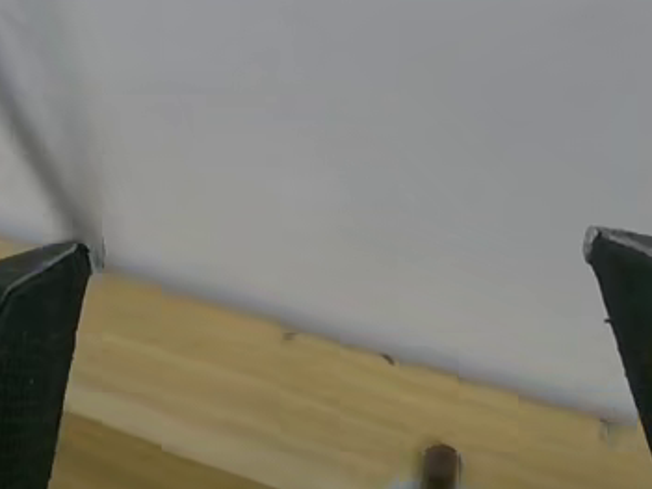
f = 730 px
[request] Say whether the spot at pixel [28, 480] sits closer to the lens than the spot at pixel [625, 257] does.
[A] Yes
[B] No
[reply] A
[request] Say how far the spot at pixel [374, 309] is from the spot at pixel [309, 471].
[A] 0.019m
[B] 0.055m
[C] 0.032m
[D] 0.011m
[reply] B
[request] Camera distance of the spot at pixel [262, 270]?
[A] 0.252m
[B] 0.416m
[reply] A
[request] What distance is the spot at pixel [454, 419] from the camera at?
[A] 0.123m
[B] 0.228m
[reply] B
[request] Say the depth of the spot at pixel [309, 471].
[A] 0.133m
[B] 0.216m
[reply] B
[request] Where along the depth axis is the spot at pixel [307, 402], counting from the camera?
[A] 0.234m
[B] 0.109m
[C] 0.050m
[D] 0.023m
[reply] A
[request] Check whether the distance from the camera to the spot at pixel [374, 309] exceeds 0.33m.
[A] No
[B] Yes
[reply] A
